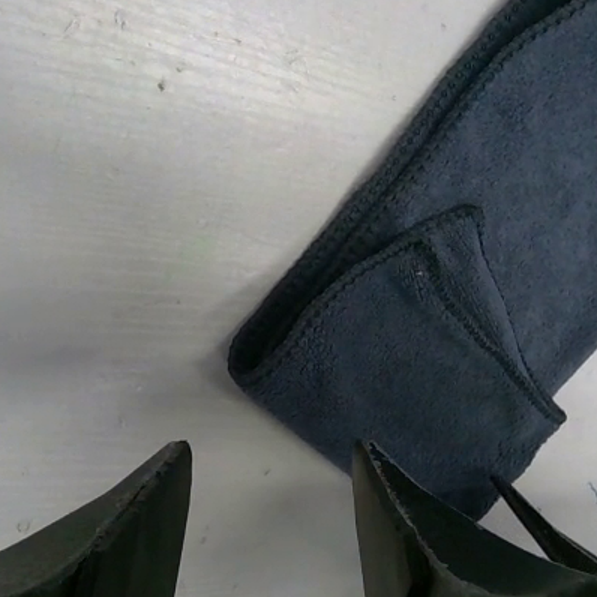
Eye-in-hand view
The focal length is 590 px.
the grey cloth at 584,137 separation from fingertips	17.3 centimeters.
